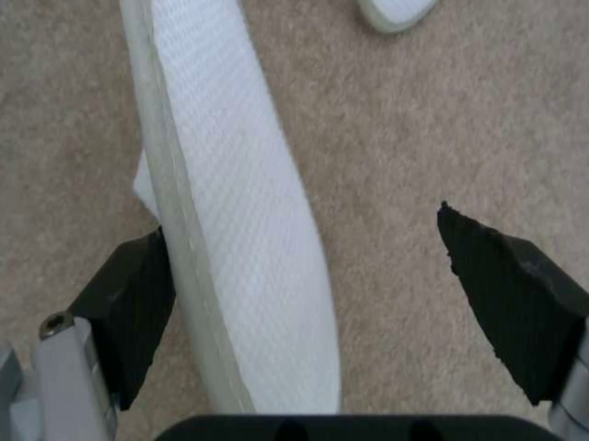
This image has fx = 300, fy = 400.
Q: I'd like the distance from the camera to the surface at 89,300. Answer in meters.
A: 0.07
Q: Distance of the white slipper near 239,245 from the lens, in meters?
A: 0.12
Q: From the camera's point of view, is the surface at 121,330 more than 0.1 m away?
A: No.
